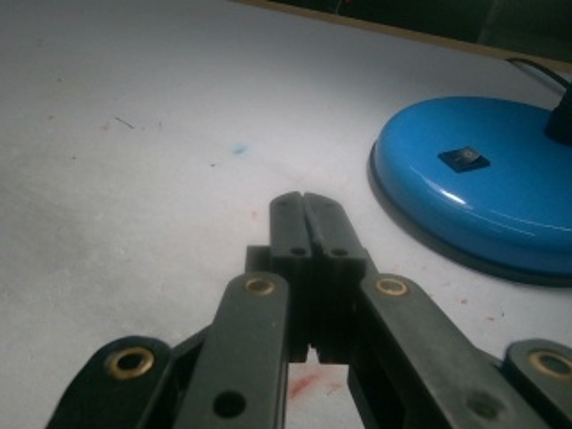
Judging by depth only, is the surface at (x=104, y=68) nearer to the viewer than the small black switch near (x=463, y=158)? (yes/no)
no

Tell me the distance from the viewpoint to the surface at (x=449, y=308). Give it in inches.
roughly 6.3 inches

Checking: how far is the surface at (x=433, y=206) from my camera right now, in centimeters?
roughly 18.1 centimeters

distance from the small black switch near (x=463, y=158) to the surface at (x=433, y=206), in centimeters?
roughly 3.5 centimeters

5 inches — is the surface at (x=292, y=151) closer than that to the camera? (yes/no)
no

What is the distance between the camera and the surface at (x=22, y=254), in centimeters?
roughly 17.1 centimeters

